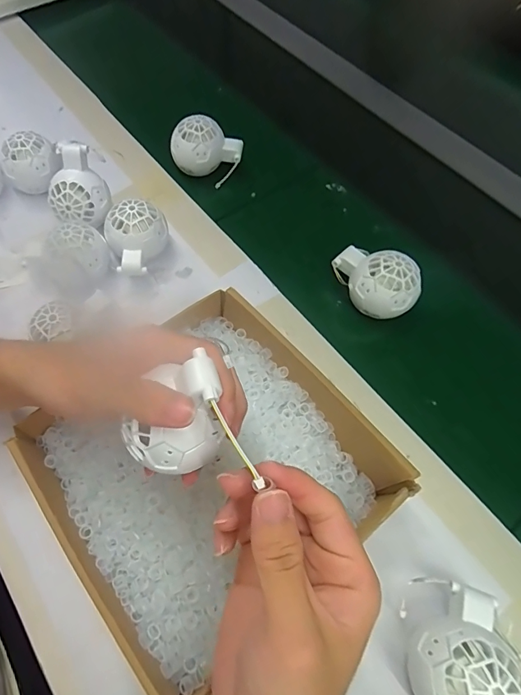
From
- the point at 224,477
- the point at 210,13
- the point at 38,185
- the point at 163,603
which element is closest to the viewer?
the point at 224,477

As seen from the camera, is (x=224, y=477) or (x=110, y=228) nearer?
(x=224, y=477)

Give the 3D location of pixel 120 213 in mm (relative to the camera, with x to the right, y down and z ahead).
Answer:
(-139, -128, 370)

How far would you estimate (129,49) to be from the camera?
0.79 m

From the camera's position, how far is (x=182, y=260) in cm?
41.7

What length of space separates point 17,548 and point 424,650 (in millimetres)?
298

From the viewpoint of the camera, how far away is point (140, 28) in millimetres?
762

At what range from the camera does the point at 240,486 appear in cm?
19.5

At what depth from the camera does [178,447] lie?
206mm

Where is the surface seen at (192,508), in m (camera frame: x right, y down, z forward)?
(-0.053, 0.117, 0.281)

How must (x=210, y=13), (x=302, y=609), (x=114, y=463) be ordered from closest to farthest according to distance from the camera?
(x=302, y=609)
(x=114, y=463)
(x=210, y=13)

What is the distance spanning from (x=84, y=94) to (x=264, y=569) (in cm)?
65.7

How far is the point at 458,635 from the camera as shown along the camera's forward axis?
26.9cm

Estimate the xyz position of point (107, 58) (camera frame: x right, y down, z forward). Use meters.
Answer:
(-0.317, -0.580, 0.775)

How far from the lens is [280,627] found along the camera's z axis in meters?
0.17

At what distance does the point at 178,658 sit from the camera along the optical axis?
0.23 meters

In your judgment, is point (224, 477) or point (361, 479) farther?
point (361, 479)

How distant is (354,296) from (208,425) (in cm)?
24.4

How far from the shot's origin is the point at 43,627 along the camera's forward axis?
0.27m

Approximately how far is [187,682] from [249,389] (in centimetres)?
19.4

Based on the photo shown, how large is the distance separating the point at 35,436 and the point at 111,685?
0.18 meters

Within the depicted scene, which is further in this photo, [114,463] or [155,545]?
[114,463]

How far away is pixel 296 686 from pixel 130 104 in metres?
1.07
